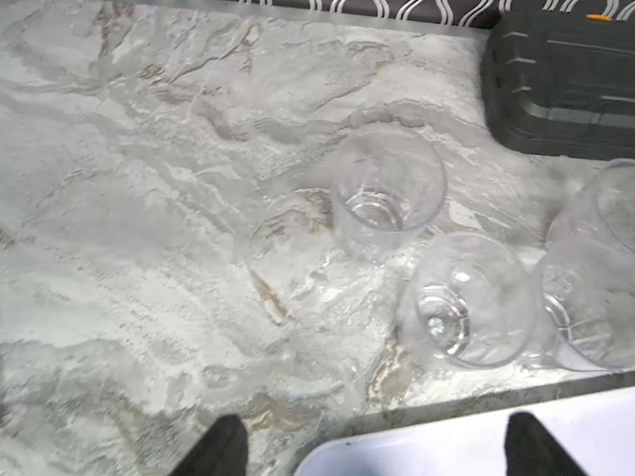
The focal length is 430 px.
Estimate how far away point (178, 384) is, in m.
0.300
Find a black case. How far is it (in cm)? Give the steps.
Position in the image: (592, 88)
Endpoints: (603, 158), (615, 21)
Size in pixels = sqrt((615 - 603)**2 + (158 - 21)**2) = 138 px
True size ~ 14.1 cm
Distance = focal length * true size / size in pixels = 430 * 14.1 / 138 = 43.9 cm
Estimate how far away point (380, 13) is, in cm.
53.0
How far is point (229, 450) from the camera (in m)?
0.088
